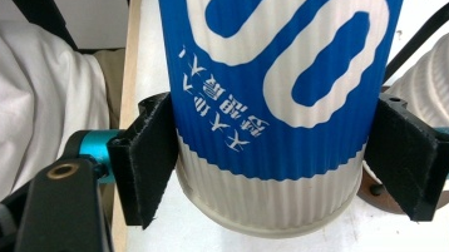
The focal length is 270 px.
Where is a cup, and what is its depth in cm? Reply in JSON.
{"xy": [277, 39], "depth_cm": 6.2}
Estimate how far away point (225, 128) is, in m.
0.076
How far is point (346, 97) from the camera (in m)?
0.074
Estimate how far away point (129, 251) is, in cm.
18.9
